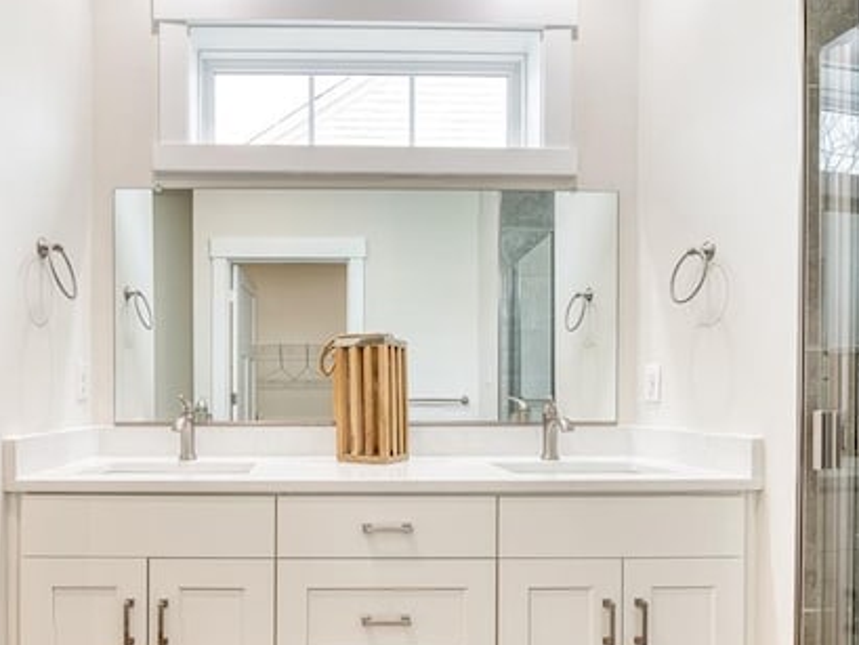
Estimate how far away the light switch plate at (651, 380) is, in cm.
233.2
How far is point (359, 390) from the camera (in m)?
2.271
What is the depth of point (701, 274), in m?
2.052
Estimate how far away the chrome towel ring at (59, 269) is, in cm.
206.2
